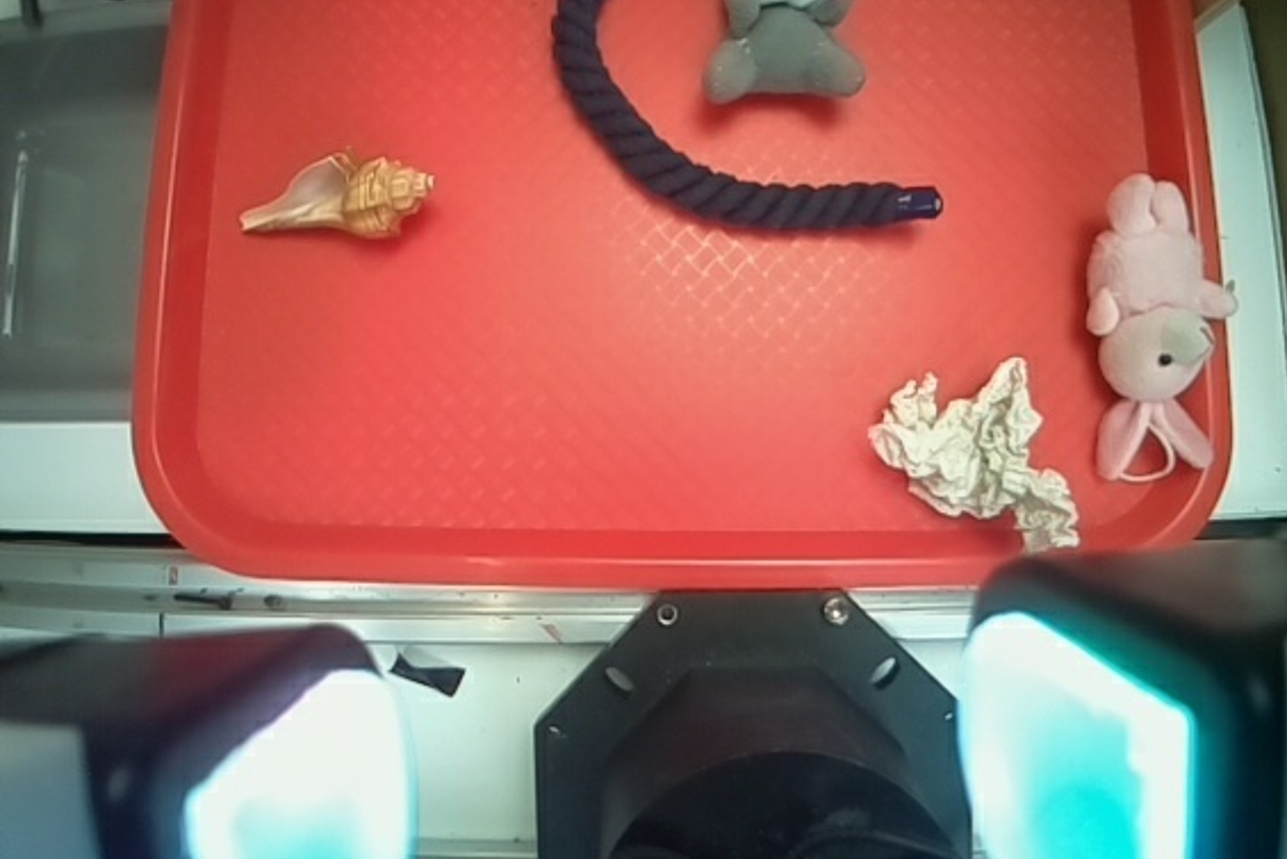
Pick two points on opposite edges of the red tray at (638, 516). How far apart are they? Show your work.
True size ≈ 40.7 cm
Opposite edges: (151, 203), (1212, 203)
Size in pixels = 1212 − 151 = 1061 px
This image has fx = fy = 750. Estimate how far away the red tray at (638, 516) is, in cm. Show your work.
Depth = focal length × true size ÷ size in pixels = 750 × 40.7 ÷ 1061 = 28.8 cm
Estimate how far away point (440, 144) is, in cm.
28.9
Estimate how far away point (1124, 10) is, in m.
0.307
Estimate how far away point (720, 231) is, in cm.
28.9
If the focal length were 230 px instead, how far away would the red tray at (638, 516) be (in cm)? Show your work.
Depth = focal length × true size ÷ size in pixels = 230 × 40.7 ÷ 1061 = 8.8 cm
